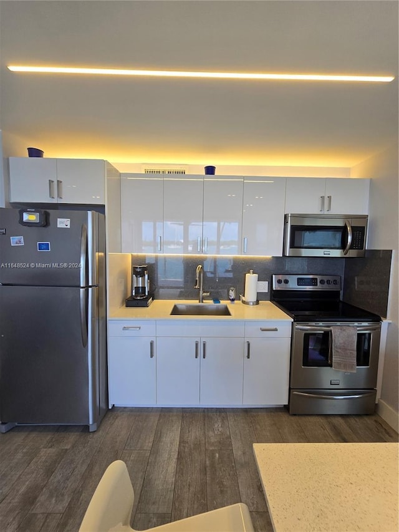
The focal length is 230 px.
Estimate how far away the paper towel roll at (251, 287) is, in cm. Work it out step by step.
Endpoints: (251, 270), (249, 304)
Actual span ≈ 37.9 cm
Span in pixels = √((251 - 249)² + (304 - 270)²) = 34 px
Depth = focal length × actual span / span in pixels = 230 × 37.9 / 34 = 256.4 cm
